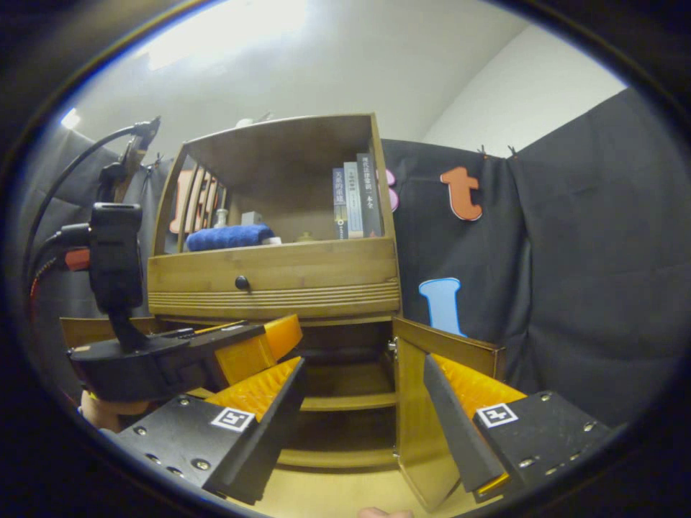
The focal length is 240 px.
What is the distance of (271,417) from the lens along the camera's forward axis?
7.2 centimetres

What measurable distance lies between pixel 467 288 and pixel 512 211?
0.383 m

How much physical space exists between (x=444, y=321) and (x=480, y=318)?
0.133m

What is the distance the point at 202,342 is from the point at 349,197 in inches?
18.24

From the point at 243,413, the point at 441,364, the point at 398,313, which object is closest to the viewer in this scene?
the point at 243,413

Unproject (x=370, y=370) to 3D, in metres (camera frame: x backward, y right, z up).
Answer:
(-0.538, 0.061, -0.333)

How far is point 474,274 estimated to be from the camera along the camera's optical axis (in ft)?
2.179

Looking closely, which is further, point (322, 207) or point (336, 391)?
point (322, 207)

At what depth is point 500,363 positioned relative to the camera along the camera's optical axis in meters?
0.100

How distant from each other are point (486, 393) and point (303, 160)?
0.772 metres

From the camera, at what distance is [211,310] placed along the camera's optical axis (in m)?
0.367

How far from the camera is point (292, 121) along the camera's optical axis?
0.497 m

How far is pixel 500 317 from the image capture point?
2.055 feet

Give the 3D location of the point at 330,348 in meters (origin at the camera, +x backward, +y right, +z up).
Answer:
(-0.657, -0.049, -0.312)

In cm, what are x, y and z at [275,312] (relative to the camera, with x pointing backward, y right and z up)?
(-36.5, -12.0, -10.1)

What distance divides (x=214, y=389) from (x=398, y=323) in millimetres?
265

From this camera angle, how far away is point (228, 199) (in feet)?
2.536

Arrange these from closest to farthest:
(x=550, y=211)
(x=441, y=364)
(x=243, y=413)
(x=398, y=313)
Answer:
(x=243, y=413)
(x=441, y=364)
(x=398, y=313)
(x=550, y=211)

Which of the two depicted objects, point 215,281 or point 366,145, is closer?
point 215,281

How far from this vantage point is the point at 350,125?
0.522m

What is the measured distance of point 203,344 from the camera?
12.3 centimetres

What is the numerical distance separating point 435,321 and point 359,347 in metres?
0.251

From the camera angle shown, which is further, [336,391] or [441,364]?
[336,391]
